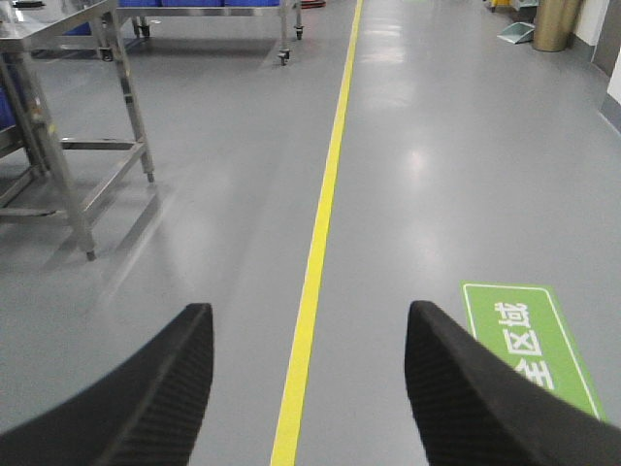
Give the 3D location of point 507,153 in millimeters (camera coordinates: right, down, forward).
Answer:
(947, -312, 2343)

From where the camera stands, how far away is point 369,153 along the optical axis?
2.381m

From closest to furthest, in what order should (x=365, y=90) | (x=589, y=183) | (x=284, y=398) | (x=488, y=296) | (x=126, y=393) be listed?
(x=126, y=393), (x=284, y=398), (x=488, y=296), (x=589, y=183), (x=365, y=90)

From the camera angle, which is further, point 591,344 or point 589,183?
point 589,183

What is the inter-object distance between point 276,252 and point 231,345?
437 mm

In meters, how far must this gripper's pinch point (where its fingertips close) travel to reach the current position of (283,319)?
1.398

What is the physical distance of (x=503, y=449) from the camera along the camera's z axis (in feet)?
0.228

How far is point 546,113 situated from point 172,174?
2051 mm

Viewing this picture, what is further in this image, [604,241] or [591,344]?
[604,241]

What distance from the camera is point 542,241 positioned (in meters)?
1.773

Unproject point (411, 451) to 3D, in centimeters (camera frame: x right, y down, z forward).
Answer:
(23.4, 54.3, 113.5)

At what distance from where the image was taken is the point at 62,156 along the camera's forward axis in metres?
1.549

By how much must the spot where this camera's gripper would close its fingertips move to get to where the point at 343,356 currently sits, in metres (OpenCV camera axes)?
(0.090, 0.360, 1.245)

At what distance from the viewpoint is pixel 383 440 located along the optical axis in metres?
1.159

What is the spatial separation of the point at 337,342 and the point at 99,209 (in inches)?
47.95

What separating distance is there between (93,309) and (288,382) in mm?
698

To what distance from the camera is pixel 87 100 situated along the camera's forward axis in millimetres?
3090

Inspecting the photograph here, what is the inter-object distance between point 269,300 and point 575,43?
3.353 meters

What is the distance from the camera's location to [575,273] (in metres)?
1.630

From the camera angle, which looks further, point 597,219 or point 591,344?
point 597,219

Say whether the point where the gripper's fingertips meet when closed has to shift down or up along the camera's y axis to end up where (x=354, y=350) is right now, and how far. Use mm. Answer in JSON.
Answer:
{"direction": "down", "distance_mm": 347}

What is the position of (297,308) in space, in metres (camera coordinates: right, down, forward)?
(-0.043, 0.283, 1.524)

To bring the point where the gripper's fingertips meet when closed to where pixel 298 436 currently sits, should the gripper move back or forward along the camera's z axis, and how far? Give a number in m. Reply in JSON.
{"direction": "forward", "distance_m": 1.053}

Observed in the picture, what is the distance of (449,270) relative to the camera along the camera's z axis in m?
1.657

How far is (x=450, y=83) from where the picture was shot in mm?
3176

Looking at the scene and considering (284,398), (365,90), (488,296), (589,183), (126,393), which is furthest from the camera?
(365,90)

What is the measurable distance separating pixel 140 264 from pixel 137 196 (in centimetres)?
48.4
